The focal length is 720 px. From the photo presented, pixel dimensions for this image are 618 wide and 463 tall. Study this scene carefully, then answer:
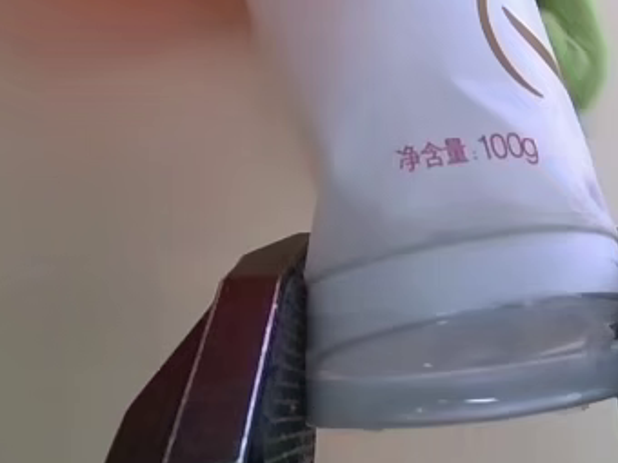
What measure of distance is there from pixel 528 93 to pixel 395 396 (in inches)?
1.61

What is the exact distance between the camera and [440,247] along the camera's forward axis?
0.077 metres

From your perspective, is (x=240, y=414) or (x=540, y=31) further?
(x=540, y=31)

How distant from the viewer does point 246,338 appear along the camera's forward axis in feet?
0.237

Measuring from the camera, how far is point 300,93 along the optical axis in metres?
0.093

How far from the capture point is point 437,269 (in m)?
0.076

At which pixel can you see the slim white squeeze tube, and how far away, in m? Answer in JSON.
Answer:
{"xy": [393, 117], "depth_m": 0.085}

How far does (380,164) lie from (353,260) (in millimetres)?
12

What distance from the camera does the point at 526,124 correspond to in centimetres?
8.3

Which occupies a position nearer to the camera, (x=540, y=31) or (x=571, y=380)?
(x=571, y=380)

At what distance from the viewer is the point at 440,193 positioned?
0.080 meters

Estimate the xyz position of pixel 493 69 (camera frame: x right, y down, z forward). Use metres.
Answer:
(0.023, -0.020, 0.086)

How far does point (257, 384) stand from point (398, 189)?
0.091 ft

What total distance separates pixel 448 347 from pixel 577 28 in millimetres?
124

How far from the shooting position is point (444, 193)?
8.0cm

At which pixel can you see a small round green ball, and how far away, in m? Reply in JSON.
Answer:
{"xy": [568, 17], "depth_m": 0.168}

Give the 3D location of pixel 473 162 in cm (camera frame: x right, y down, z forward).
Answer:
(1.9, -0.8, 8.1)

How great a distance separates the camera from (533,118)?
8.4 cm
